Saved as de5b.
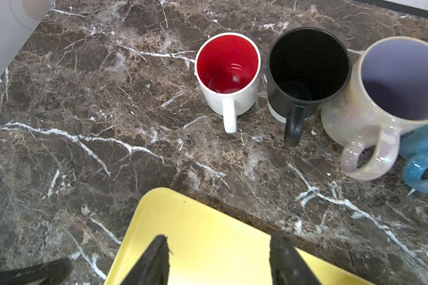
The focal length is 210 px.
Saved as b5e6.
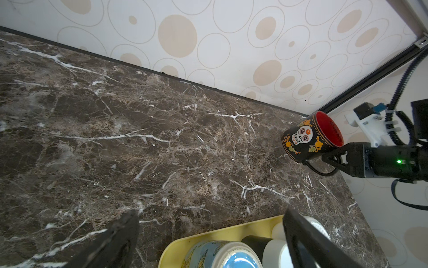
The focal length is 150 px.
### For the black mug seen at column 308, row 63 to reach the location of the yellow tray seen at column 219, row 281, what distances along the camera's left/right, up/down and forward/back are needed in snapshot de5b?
11.9 centimetres to the left / 26.1 centimetres down / 1.7 centimetres back

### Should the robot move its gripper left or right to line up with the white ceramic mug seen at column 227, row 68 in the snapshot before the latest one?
Right

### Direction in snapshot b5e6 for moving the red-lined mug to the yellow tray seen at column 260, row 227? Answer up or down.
Down

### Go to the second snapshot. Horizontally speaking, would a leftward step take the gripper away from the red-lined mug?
Yes

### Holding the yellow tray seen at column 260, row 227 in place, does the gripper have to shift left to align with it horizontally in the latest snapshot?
No

